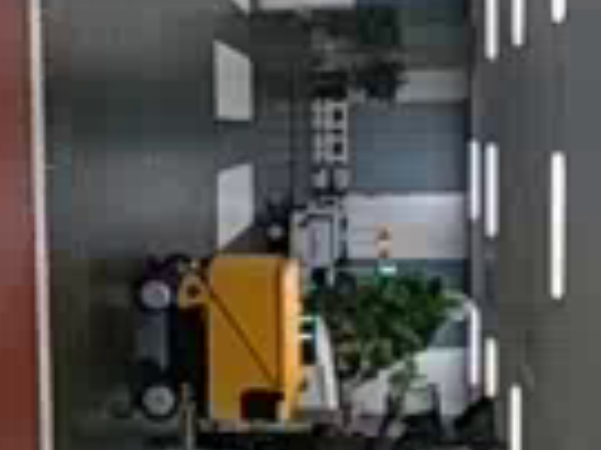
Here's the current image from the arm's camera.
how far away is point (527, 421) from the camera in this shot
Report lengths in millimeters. around 10777 millimeters
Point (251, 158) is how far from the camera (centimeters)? around 863.2 centimeters
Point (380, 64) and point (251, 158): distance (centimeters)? around 528.7 centimeters
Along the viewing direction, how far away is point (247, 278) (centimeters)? around 448.5 centimeters
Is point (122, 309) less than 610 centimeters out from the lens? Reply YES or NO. YES
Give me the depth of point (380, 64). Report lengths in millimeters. around 13436 millimeters
